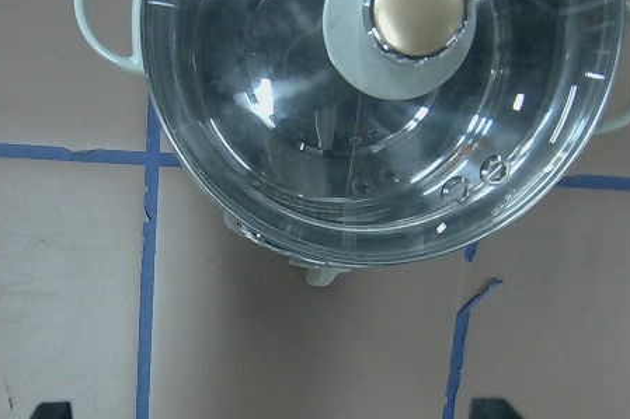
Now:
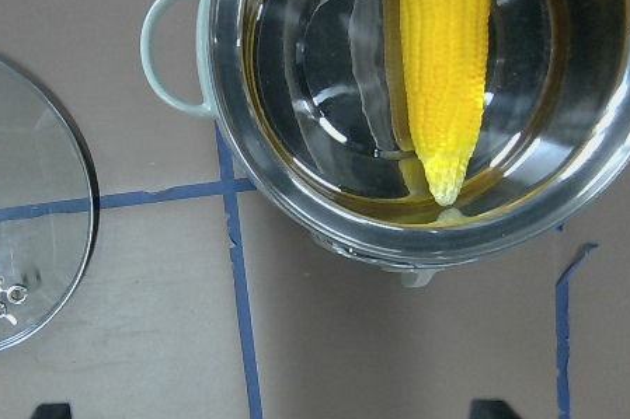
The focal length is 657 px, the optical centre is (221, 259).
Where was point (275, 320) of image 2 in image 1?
[178, 303]
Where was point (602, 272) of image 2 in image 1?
[505, 309]
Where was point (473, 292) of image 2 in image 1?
[378, 307]
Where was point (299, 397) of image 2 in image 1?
[189, 385]
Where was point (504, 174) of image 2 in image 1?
[424, 186]
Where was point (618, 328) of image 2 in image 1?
[511, 367]
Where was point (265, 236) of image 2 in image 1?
[181, 215]
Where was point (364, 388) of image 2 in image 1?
[255, 387]
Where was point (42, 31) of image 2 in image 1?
out of view
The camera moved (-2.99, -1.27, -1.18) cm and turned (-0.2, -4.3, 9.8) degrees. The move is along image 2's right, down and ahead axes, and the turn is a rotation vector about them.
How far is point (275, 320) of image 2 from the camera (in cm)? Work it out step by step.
In image 1: (178, 303)
Lens distortion: small
With the camera's turn undone = (178, 303) rotated by (0.2, 4.3, -9.8) degrees = (235, 303)
Shift in x = 235 − 275 = -40 px
Pixels from centre = 235 − 221 = 14 px
Depth = (focal length × move right − pixels from centre × move ahead) / shift = (657 × (-2.99) − 14 × (-1.18)) / (-40) = (-1964.43 − (-16.52)) / (-40) = -1947.91 / (-40) = 48.7 cm
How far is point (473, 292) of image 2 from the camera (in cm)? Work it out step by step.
In image 1: (378, 307)
Lens distortion: small
With the camera's turn undone = (378, 307) rotated by (0.2, 4.3, -9.8) degrees = (437, 273)
Shift in x = 437 − 473 = -36 px
Pixels from centre = 437 − 221 = 216 px
Depth = (focal length × move right − pixels from centre × move ahead) / shift = (657 × (-2.99) − 216 × (-1.18)) / (-36) = (-1964.43 − (-254.88)) / (-36) = -1709.55 / (-36) = 47.5 cm
